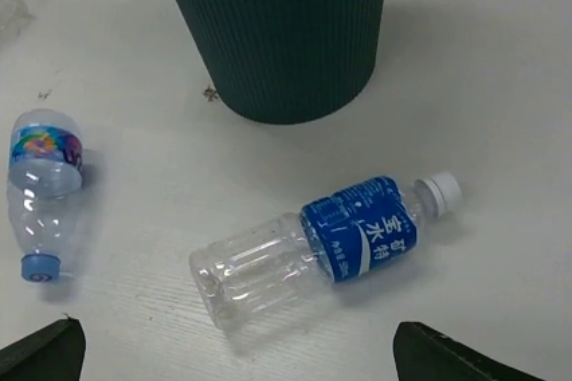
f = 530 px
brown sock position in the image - Not in this picture
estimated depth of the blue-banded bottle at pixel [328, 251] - 37 cm
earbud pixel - Can't see any earbud
